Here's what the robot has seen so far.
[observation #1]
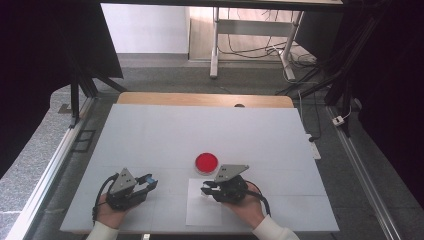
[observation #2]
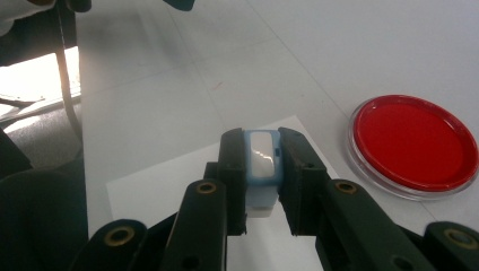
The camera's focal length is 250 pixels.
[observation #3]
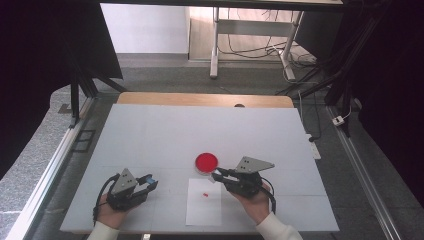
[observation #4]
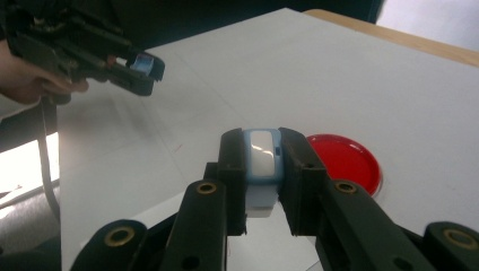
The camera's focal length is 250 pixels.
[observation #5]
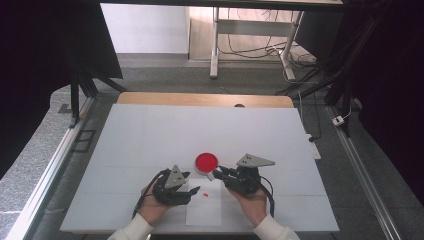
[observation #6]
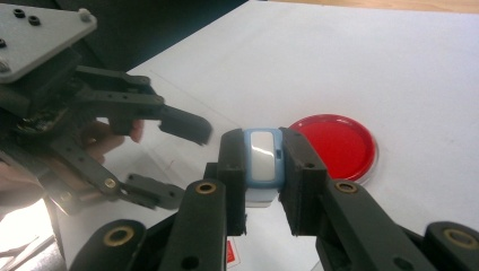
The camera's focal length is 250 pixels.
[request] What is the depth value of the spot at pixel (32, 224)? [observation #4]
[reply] about 993 millimetres
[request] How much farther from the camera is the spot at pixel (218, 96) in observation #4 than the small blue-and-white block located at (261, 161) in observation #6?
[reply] 249 millimetres
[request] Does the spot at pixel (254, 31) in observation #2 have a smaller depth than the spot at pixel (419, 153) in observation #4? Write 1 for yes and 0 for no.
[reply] 0
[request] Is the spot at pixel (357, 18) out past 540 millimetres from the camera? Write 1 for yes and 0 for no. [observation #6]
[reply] 0
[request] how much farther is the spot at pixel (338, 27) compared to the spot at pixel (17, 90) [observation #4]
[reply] about 206 millimetres
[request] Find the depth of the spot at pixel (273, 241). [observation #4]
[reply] about 181 millimetres
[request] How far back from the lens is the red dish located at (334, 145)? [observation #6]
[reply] about 202 millimetres
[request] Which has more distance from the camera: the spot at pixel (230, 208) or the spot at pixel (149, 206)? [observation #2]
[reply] the spot at pixel (149, 206)
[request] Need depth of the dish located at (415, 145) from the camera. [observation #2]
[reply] about 164 millimetres
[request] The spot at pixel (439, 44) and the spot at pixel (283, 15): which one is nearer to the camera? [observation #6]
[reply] the spot at pixel (439, 44)
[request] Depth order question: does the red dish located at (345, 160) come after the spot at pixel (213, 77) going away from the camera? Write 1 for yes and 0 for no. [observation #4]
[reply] 0
